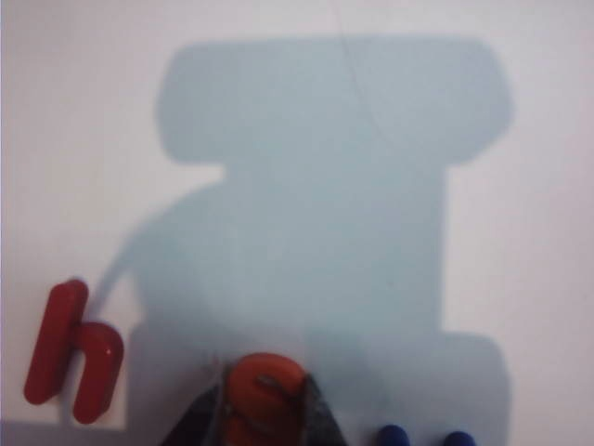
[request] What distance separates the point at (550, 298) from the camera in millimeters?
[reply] 90
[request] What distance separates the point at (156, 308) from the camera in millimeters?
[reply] 98
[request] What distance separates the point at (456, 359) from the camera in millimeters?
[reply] 93
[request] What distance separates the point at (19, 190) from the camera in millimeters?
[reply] 99
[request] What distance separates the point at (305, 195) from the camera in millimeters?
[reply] 93
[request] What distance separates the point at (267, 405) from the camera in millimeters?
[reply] 94
